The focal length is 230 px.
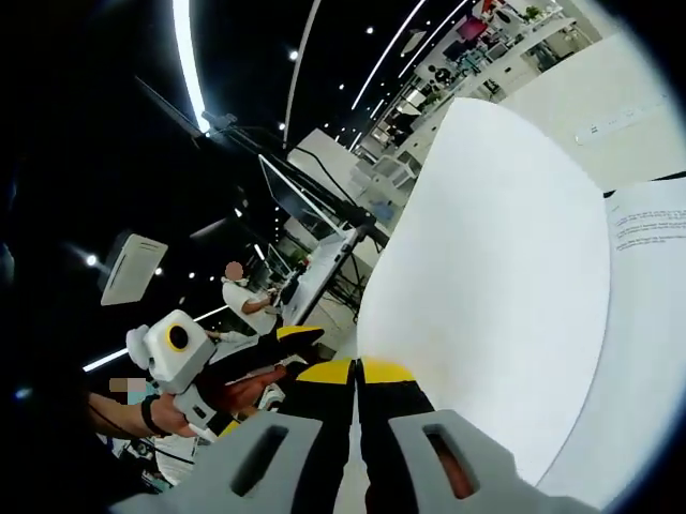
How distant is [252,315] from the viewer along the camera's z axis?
206.9 centimetres

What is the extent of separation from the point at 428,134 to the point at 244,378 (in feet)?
8.883

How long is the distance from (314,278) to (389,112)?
218.27 inches

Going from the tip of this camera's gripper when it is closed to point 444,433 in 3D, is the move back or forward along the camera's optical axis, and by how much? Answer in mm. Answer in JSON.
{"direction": "back", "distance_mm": 79}

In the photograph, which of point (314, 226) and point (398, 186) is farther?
point (398, 186)

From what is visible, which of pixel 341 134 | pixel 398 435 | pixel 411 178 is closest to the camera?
pixel 398 435

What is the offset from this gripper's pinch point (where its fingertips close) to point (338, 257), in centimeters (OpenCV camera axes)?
(-2.9, -7.0, 28.9)

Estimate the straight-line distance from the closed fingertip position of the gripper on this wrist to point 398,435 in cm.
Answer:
8.0

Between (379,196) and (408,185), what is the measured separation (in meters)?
0.858

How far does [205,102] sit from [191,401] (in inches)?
89.89

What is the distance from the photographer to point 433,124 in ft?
6.961

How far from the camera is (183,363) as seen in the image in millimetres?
154

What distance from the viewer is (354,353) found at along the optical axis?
39.6 cm

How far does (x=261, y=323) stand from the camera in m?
2.077

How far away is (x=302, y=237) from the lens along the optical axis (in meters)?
5.610

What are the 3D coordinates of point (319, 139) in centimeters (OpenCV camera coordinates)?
(-70.3, -268.3, 441.9)

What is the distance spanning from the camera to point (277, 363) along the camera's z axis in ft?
0.748

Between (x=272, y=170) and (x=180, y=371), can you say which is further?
(x=272, y=170)

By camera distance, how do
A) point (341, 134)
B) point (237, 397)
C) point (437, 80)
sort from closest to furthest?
point (237, 397) → point (437, 80) → point (341, 134)

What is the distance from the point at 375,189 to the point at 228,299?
289.9 centimetres

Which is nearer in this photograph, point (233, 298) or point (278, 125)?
point (233, 298)

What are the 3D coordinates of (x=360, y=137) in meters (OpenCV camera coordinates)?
(0.212, -3.041, 4.940)

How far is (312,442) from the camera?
45 mm

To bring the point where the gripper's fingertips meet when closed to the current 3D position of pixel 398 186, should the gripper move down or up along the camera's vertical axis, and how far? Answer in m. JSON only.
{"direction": "up", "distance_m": 1.188}

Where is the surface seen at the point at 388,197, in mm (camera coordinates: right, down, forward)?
(594, -1046, 3543)

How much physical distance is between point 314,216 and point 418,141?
98.70 inches

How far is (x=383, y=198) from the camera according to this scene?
393.1 centimetres
